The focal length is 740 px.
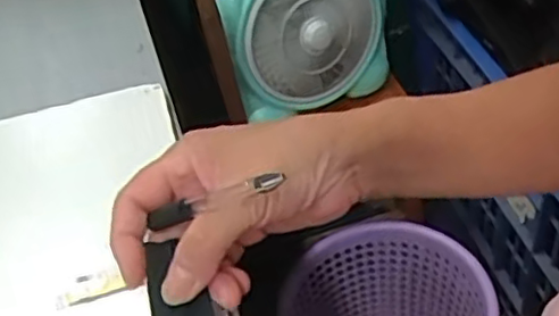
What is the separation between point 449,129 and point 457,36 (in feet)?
2.226

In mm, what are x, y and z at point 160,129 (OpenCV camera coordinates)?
(-92, -23, 583)

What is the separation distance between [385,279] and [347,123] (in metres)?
0.732

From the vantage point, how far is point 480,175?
422mm

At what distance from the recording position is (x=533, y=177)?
1.418 ft

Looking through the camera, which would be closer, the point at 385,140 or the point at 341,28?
the point at 385,140

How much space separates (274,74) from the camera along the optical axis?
91.6cm

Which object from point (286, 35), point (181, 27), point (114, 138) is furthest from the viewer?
point (181, 27)

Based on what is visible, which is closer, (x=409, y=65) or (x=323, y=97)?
(x=323, y=97)

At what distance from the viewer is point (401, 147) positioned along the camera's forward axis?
392 mm

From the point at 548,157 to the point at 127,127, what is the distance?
31.1 cm

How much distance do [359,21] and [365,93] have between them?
100mm

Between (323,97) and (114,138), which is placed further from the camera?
(323,97)

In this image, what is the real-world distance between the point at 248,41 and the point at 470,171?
0.505 m

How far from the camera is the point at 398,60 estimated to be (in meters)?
1.062

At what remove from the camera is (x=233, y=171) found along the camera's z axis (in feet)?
1.226

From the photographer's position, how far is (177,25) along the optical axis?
103.0cm

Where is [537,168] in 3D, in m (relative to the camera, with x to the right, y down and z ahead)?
(0.153, 0.007, 0.428)

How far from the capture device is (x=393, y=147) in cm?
38.9

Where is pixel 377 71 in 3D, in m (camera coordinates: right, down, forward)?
(0.134, -0.118, 0.996)

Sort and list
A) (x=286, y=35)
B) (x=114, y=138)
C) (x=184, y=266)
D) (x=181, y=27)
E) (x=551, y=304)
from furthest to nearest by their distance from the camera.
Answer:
(x=181, y=27) > (x=286, y=35) > (x=114, y=138) > (x=551, y=304) > (x=184, y=266)

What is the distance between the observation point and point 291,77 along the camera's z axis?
0.934 metres

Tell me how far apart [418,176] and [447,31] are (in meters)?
0.684
